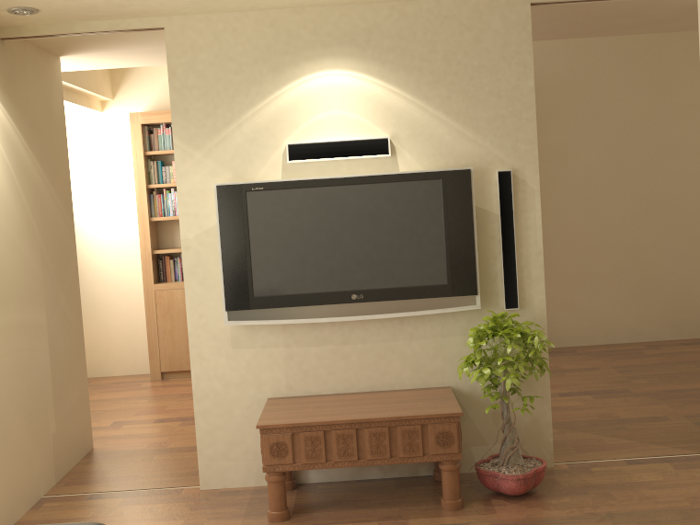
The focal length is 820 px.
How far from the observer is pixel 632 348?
7481 mm

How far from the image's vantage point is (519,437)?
4.54 meters

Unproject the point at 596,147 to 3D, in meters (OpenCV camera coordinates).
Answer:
(2.32, -1.08, 7.61)

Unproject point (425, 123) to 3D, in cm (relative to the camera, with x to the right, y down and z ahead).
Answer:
(41, -75, 439)

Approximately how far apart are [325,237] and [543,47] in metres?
4.18

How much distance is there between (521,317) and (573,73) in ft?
12.7

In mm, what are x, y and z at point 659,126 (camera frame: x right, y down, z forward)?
(2906, -1276, 7581)

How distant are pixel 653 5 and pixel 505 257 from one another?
6.14 ft

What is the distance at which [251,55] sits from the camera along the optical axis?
4372 millimetres

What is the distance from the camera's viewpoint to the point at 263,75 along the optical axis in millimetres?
4382

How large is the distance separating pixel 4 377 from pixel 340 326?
1766 millimetres

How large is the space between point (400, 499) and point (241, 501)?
847mm

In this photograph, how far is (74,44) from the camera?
4945 millimetres

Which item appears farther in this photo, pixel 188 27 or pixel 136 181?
pixel 136 181

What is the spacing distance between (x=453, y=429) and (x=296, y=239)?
1272 mm

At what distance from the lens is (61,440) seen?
497cm

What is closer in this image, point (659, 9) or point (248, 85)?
point (248, 85)

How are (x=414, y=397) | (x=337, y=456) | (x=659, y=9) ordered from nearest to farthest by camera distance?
1. (x=337, y=456)
2. (x=414, y=397)
3. (x=659, y=9)

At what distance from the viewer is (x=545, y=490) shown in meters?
4.22

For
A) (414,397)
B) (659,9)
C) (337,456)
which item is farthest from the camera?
(659,9)

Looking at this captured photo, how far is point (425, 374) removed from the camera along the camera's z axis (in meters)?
4.51

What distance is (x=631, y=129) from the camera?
7590mm

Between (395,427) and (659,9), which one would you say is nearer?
(395,427)
